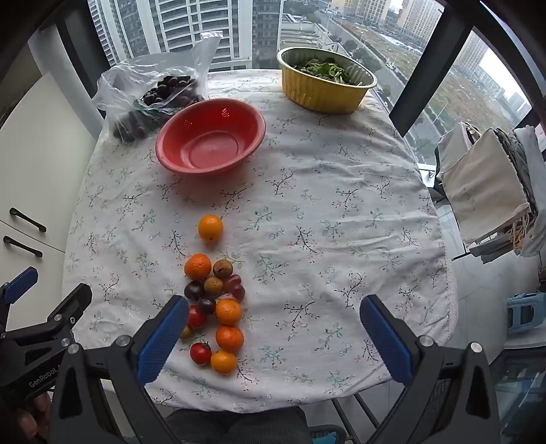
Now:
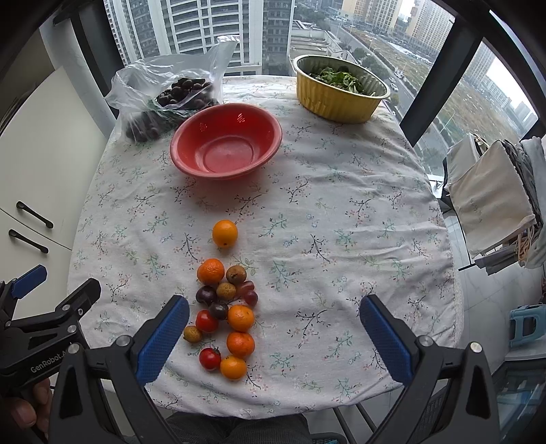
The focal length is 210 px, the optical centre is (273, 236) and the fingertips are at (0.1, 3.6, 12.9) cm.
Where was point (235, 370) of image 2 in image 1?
[225, 364]
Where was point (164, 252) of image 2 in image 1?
[153, 250]
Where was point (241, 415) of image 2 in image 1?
[234, 409]
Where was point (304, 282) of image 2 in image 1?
[290, 274]
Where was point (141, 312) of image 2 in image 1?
[133, 310]
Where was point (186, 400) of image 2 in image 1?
[180, 396]
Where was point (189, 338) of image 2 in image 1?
[181, 335]
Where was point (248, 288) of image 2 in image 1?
[235, 281]
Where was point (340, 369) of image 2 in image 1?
[331, 361]
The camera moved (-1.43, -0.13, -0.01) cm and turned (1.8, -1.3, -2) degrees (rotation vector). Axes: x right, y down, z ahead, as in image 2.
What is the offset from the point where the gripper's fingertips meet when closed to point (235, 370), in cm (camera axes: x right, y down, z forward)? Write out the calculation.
In image 1: (225, 364)
Lens distortion: too large to triangulate
Estimated depth ≈ 22.8 cm
Right of the camera ≈ -4.9 cm
Down from the camera ≈ 17.2 cm
Offset = (right, down, depth) - fingertips = (-4.9, 17.2, 22.8) - (0.1, 3.6, 12.9) = (-5.0, 13.6, 9.9) cm
Between the fingers? no
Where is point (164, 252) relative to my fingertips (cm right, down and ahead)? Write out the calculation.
In image 1: (153, 250)
Lens distortion: too large to triangulate
Estimated depth ≈ 30.1 cm
Right of the camera ≈ -17.3 cm
Down from the camera ≈ 2.5 cm
Offset = (right, down, depth) - fingertips = (-17.3, 2.5, 30.1) - (0.1, 3.6, 12.9) = (-17.4, -1.1, 17.2) cm
Between the fingers? no
